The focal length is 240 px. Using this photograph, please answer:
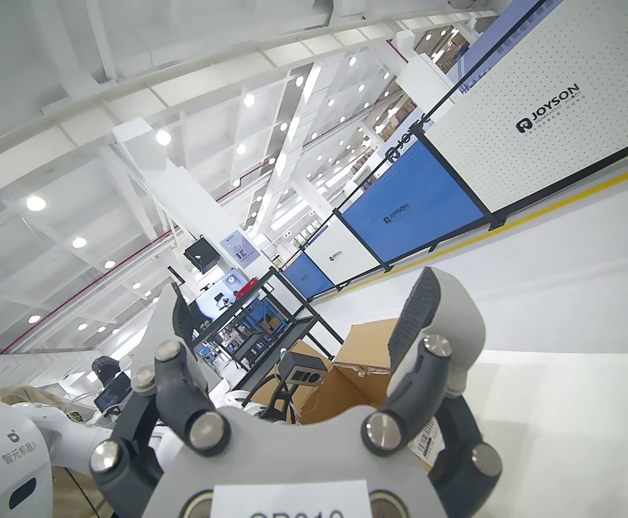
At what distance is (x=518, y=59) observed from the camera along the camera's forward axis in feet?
4.510

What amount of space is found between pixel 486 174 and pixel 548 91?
69.1 centimetres

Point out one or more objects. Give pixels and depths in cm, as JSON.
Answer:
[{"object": "box", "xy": [363, 343], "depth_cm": 57.7}]

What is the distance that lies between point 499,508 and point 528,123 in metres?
2.241

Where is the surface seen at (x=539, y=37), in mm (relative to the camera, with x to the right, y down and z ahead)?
(1391, -1354, 1236)

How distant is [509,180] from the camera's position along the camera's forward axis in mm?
1871

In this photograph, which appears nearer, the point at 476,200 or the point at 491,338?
the point at 491,338

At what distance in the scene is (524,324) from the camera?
1174 mm

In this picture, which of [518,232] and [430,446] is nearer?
[430,446]

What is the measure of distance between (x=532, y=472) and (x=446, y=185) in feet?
7.892

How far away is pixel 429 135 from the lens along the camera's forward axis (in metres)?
2.063

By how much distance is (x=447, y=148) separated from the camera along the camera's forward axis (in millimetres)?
2043

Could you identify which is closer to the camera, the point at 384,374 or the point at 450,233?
the point at 384,374

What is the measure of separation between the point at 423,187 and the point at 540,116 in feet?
3.402

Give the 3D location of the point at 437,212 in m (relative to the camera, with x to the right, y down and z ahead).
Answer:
(1.319, -0.470, 2.469)

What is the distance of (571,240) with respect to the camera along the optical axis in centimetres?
131.9

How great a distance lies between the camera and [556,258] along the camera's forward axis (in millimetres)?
1318

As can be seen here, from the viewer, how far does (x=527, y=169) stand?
1.746 meters
